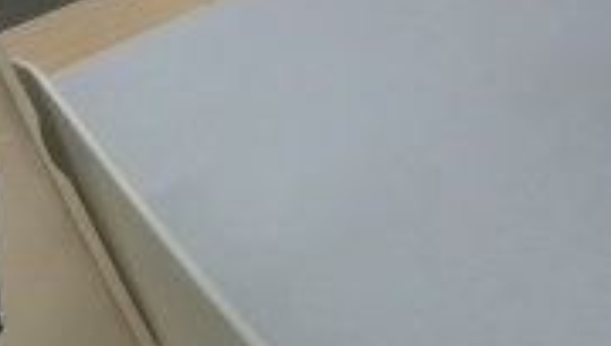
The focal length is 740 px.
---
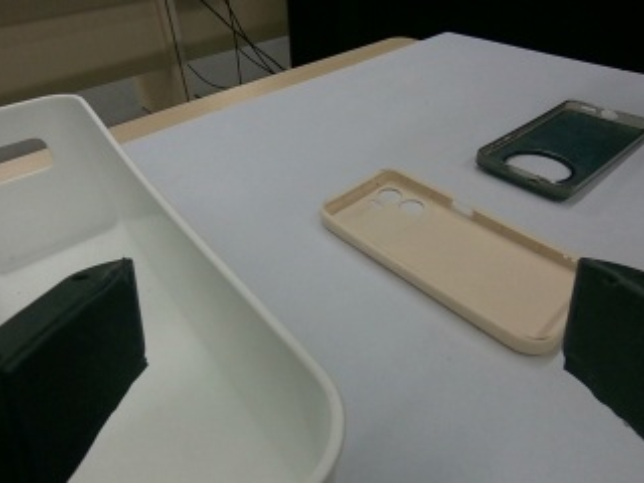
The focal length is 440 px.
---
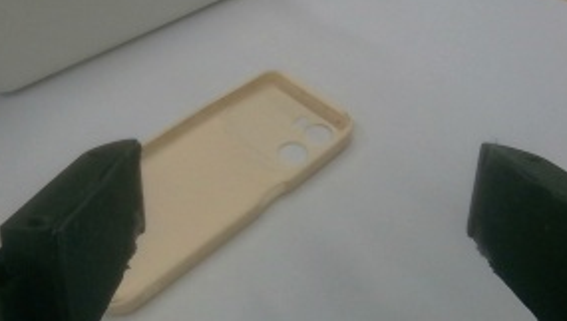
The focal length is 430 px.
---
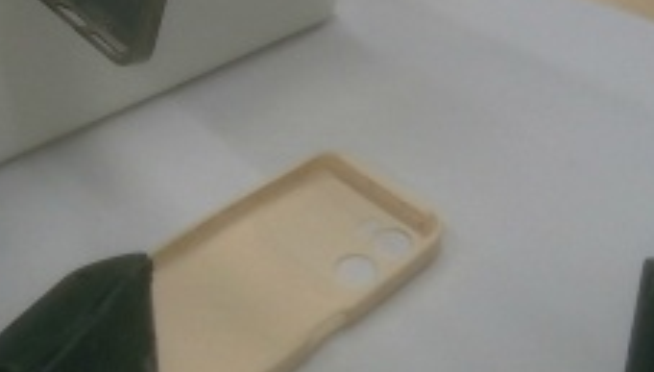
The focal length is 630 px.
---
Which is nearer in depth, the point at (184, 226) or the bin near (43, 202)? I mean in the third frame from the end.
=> The point at (184, 226).
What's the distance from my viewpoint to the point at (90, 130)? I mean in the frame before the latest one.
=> 27.6 cm.
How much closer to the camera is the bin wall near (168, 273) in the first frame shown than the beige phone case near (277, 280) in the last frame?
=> 6.0 cm.
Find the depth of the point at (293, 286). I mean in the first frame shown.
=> 28.8 cm.
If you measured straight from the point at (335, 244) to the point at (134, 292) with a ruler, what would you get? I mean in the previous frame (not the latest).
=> 9.8 cm.
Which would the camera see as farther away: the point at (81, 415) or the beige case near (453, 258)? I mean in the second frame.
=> The beige case near (453, 258).
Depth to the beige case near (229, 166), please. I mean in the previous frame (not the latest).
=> 24.9 cm.
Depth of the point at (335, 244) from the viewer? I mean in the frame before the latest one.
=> 21.6 cm.
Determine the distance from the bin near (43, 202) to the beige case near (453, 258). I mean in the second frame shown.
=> 26.6 cm.
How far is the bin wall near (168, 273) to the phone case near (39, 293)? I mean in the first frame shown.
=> 5.9 cm.
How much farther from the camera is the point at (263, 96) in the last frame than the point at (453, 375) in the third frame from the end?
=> 14.4 cm.
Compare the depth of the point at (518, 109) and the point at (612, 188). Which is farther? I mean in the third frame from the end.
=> The point at (518, 109).
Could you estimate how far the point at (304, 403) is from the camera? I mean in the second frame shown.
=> 12.9 cm.
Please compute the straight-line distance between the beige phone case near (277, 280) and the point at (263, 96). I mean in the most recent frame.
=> 13.5 cm.
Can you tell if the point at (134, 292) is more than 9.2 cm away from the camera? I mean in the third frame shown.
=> Yes.
